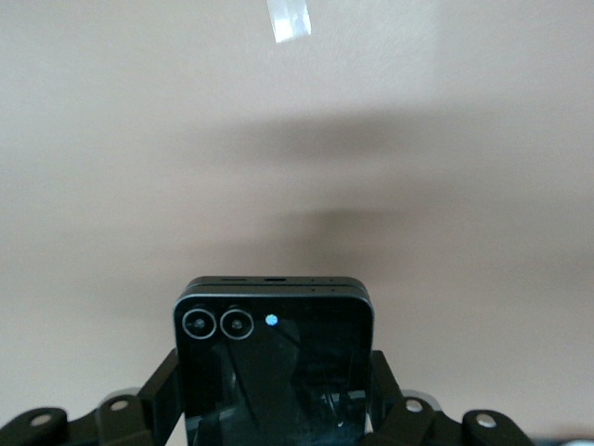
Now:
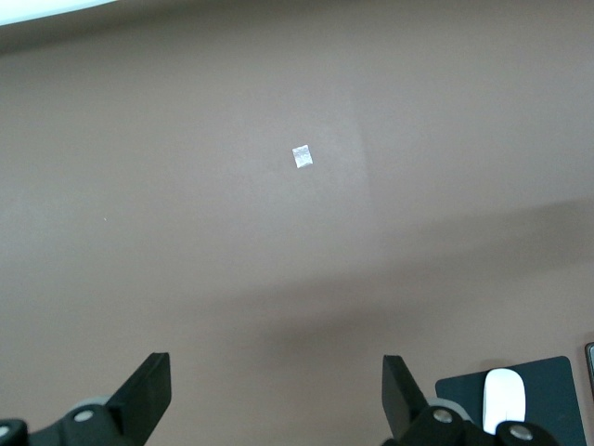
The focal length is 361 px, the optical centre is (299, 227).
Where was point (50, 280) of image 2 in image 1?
out of view
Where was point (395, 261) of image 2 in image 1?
[456, 261]
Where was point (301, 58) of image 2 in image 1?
out of view
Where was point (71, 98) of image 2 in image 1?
out of view
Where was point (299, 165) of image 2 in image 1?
[280, 38]
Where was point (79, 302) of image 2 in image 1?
out of view
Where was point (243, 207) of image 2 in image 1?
[160, 123]
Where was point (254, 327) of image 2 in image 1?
hidden
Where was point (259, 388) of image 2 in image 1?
hidden
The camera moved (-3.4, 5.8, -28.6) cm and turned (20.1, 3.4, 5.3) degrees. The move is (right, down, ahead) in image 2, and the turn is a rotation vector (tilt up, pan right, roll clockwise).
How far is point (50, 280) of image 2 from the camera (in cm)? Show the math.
Same point in image 1: out of view, so can't triangulate
Estimated depth ≈ 56.8 cm
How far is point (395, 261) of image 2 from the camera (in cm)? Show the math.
Same point in image 1: (456, 261)
Lens distortion: small
With the camera's turn undone = (456, 261) rotated by (-20.1, -3.4, -5.3) degrees = (453, 381)
Disparity in y = 381 - 261 = 120 px
Pixels from centre = 381 - 227 = 154 px
Depth = (focal length × move down - pixels from centre × move ahead) / disparity = (361 × 5.8 - 154 × (-28.6)) / 120 = (2093.8 - (-4404.4)) / 120 = 6498.2 / 120 = 54.2 cm
